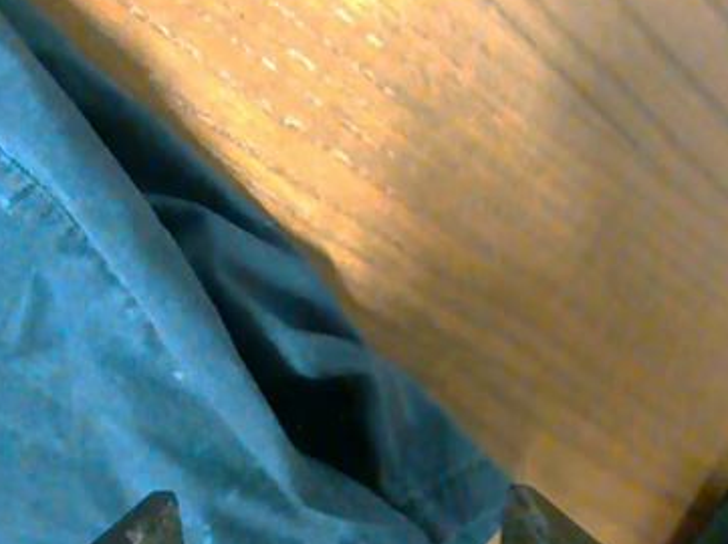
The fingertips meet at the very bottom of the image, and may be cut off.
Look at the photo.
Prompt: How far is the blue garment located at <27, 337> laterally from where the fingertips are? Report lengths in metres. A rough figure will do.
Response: Left: 0.08m.

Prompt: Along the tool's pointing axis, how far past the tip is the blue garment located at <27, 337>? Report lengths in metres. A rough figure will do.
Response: 0.07m.

